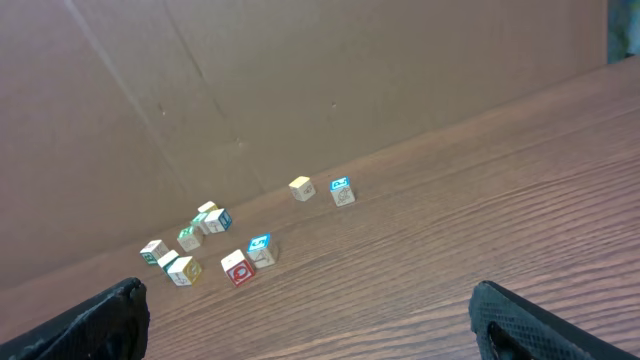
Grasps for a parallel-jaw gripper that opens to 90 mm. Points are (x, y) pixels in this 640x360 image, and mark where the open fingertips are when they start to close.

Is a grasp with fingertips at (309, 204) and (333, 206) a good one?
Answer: No

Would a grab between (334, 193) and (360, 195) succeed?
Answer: Yes

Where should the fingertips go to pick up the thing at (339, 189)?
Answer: [[322, 202], [367, 186]]

